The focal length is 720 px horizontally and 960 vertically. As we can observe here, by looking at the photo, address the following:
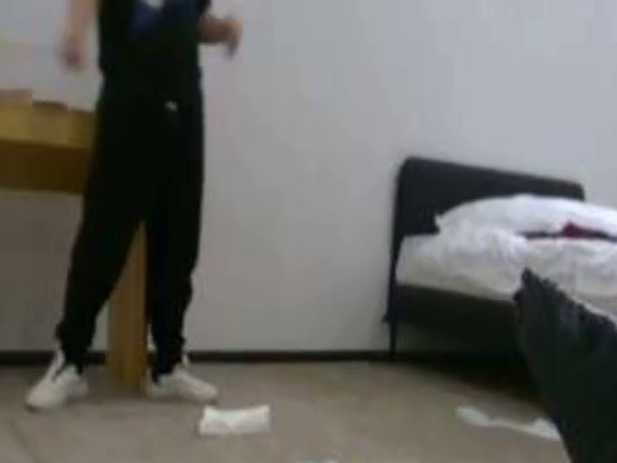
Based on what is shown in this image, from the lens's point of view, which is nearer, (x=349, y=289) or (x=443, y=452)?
(x=443, y=452)

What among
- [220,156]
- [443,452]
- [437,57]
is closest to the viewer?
[443,452]

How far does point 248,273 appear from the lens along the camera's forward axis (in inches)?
134.73

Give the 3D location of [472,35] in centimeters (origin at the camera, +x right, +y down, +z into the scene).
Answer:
(86.0, -78.6, 418.3)

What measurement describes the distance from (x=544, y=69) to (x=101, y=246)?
9.837 ft

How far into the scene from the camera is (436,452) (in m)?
2.392

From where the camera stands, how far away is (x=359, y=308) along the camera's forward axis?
379.4 centimetres

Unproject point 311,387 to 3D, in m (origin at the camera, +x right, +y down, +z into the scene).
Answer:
(0.006, 0.504, 3.089)

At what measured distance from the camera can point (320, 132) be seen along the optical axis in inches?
143.35

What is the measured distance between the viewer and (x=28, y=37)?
9.131 ft

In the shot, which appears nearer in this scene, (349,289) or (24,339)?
(24,339)

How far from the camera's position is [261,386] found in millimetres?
3035

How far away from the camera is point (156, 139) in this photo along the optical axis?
2449mm

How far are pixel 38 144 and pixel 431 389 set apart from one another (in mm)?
1933

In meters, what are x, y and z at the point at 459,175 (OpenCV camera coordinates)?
(0.785, -0.217, 4.081)

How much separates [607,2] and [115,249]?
3528mm

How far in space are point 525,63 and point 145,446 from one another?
3.119 metres

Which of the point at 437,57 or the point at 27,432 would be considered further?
the point at 437,57

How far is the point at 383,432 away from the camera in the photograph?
251.0 centimetres

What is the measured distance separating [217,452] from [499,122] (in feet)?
8.990

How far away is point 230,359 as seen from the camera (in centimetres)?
341.5

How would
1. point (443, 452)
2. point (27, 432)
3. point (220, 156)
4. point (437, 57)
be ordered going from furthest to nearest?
1. point (437, 57)
2. point (220, 156)
3. point (443, 452)
4. point (27, 432)

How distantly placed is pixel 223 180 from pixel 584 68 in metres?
2.459
